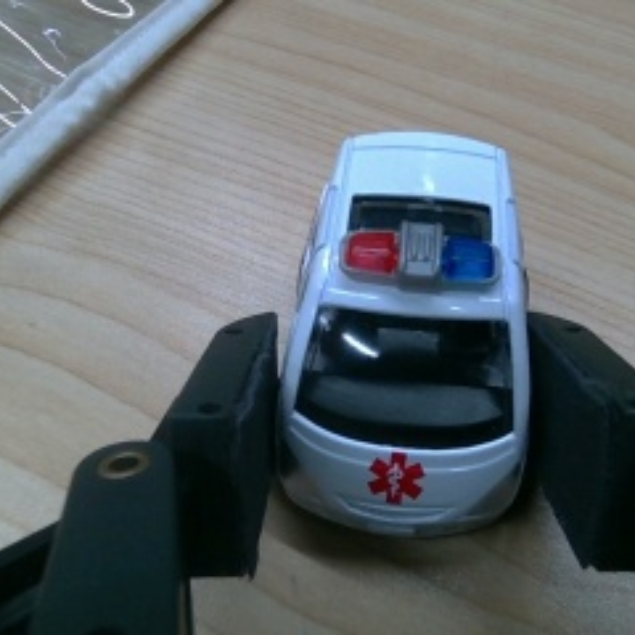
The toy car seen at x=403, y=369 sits 3 in from the camera.
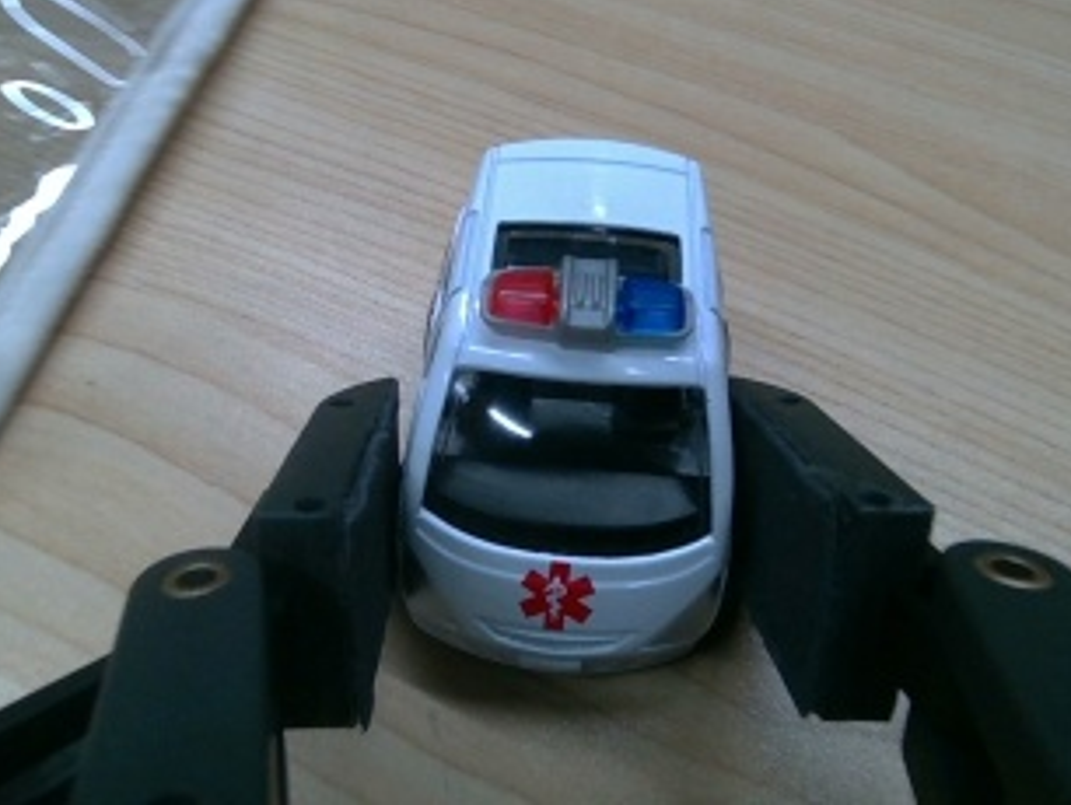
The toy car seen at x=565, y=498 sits 3 in from the camera.
